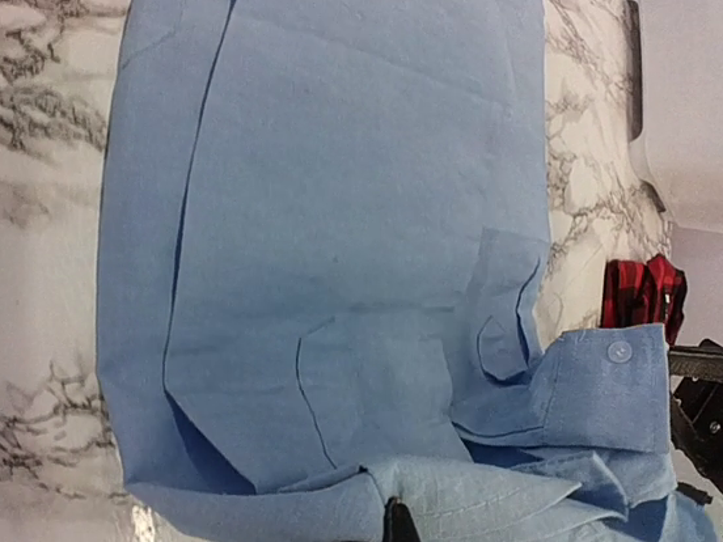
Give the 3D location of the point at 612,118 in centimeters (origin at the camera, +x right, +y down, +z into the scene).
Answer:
(26.1, -16.4, 39.5)

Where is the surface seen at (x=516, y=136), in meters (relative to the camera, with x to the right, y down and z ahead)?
(0.097, -0.086, 0.259)

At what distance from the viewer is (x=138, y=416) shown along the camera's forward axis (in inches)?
5.33

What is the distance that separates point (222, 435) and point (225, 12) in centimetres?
16.0

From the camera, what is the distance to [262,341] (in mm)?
170

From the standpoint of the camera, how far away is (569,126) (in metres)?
0.33

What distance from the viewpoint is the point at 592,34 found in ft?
1.20

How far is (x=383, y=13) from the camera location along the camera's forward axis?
185 millimetres

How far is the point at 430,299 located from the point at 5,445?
0.657ft

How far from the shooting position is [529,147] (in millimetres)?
270

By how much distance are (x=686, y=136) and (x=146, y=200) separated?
1.620 ft

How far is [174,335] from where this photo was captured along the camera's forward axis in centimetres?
14.7

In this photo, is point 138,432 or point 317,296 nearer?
point 138,432

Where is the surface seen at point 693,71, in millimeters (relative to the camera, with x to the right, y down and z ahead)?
(369, -231, 365)

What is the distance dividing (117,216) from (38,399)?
6.9 centimetres

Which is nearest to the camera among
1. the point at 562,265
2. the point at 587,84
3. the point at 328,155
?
the point at 328,155

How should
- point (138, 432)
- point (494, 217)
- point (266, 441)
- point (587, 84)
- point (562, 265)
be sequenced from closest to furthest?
point (138, 432), point (266, 441), point (494, 217), point (562, 265), point (587, 84)

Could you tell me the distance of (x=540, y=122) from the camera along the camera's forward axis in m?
0.28

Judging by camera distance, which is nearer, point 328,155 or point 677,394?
point 328,155

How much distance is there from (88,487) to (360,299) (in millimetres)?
139

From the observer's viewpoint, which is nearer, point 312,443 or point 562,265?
point 312,443

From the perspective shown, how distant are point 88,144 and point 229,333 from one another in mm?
86

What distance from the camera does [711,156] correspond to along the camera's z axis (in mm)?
344
